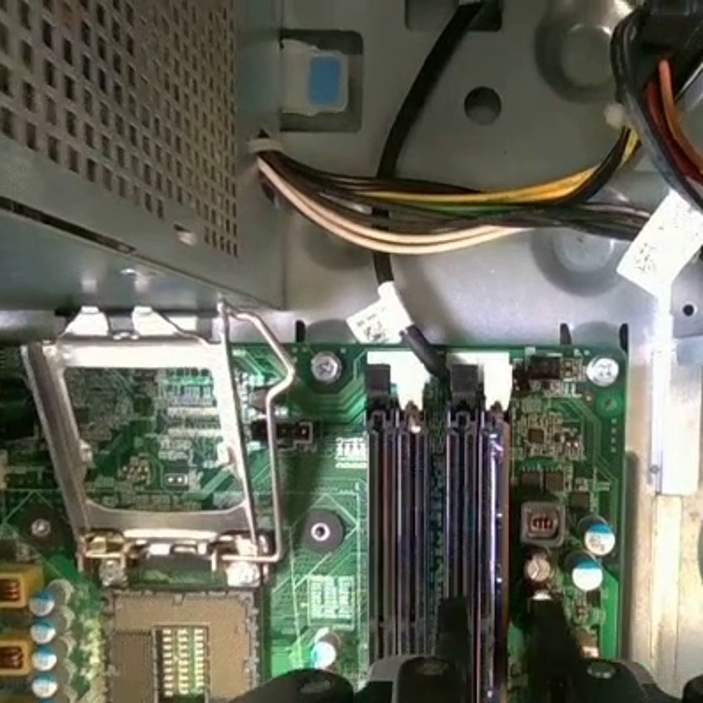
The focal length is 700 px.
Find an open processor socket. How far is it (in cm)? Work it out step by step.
Position in the image: (179, 663)
Edges: (108, 664), (257, 664)
Span in the image = 257 − 108 = 149 px
Physical span ≈ 4.0 cm
Depth = focal length × physical span ÷ span in the image = 700 × 4.0 ÷ 149 = 18.8 cm
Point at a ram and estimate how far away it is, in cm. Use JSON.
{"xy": [497, 529], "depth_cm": 17.5}
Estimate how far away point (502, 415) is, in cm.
17.3
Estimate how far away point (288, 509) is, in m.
0.185
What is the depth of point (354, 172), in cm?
18.7
